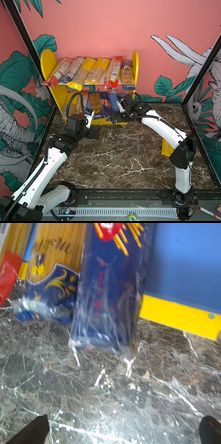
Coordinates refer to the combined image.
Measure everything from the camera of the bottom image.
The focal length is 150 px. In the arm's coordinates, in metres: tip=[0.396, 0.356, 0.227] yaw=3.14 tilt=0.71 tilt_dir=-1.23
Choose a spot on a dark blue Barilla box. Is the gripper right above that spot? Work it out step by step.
Dark blue Barilla box: at (109, 279)
Going straight down, the gripper lands at: (152, 386)
Gap right in the image ≈ -0.015 m
Gap up in the image ≈ 0.105 m
Image right, in the arm's axes = (cos(yaw), sin(yaw)) = (cos(3.14), sin(3.14)) = (-1.000, 0.002)
Image up, in the arm's axes = (-sin(yaw), cos(yaw)) = (-0.002, -1.000)
Move = gap right * image right + gap up * image up = -0.015 * (-1.000, 0.002) + 0.105 * (-0.002, -1.000) = (0.015, -0.105) m
New position = tip + move = (0.396, 0.356) + (0.015, -0.105) = (0.411, 0.251) m
Distance to move = sqrt(0.015^2 + (-0.105)^2) = 0.106 m
Lined up (within 0.02 m)? 0.106 >= 0.02, so no
